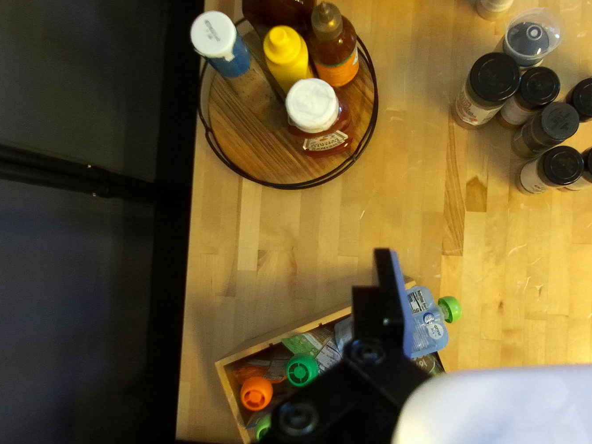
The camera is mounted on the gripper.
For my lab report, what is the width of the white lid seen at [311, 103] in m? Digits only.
0.053
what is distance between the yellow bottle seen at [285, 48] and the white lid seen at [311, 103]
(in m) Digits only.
0.066
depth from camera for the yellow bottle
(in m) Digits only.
0.482
